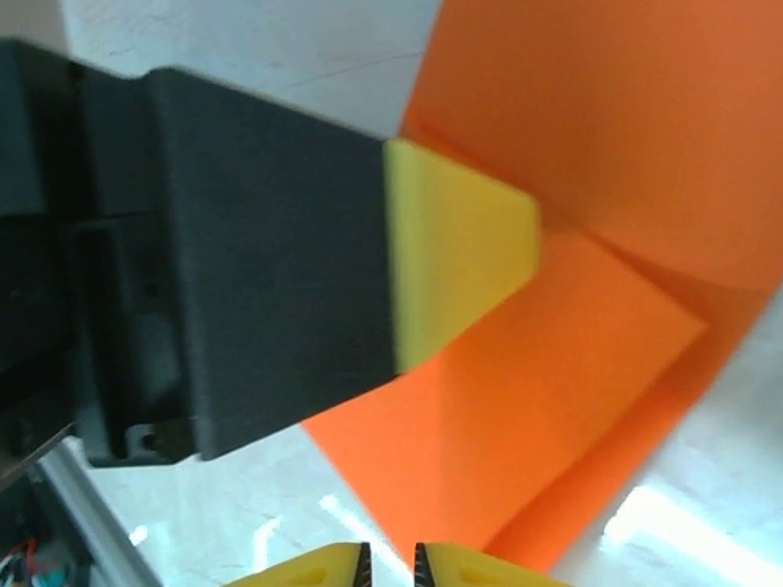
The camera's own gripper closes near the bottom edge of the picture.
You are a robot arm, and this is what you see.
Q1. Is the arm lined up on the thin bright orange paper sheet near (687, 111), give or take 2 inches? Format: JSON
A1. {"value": false}

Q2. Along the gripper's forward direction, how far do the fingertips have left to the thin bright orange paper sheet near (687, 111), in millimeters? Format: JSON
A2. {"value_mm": 51}

